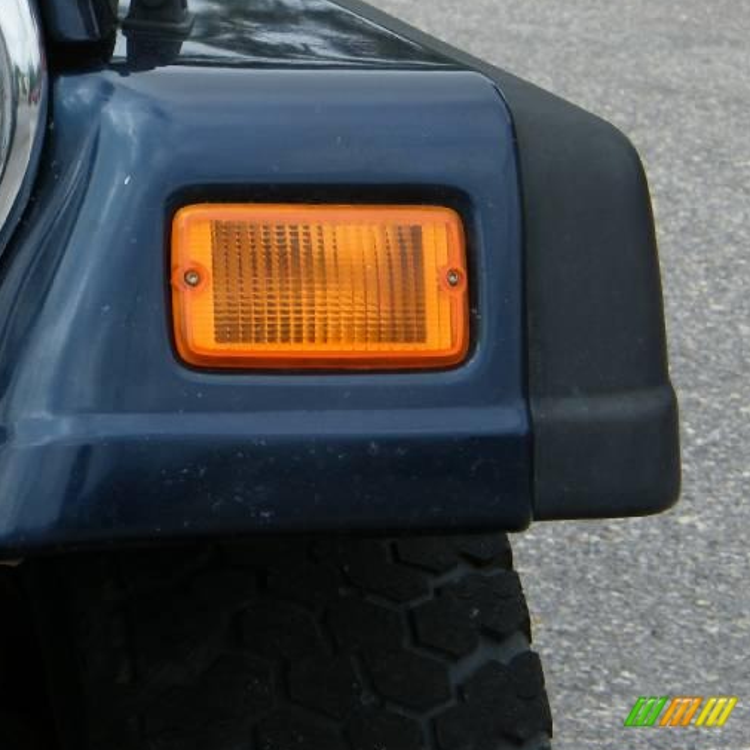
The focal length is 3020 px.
<question>Estimate depth: the front fender at 299,438. Answer in metres. Answer in JSON.</question>
<answer>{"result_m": 1.37}</answer>
<question>Not the pixel distance, the real one: how far is the amber turn signal lens at 318,285 from the front fender at 299,438? Answer in metres. Answer in JSON.</question>
<answer>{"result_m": 0.07}</answer>
<question>What's the distance from my viewpoint to the amber turn signal lens at 318,285? Answer in metres. Answer in JSON.</question>
<answer>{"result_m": 1.38}</answer>
